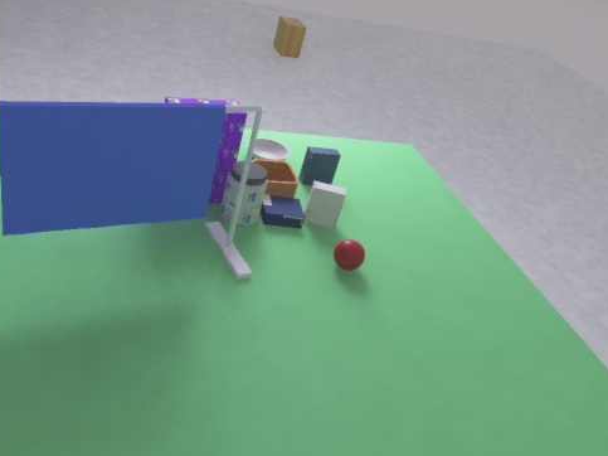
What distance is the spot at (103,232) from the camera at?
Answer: 1.053 m
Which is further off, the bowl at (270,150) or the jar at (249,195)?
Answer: the bowl
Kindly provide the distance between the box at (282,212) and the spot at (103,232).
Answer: 0.358 m
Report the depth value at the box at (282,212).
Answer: 1.210 m
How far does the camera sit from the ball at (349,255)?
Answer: 1.114 m
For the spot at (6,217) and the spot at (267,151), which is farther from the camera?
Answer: the spot at (267,151)
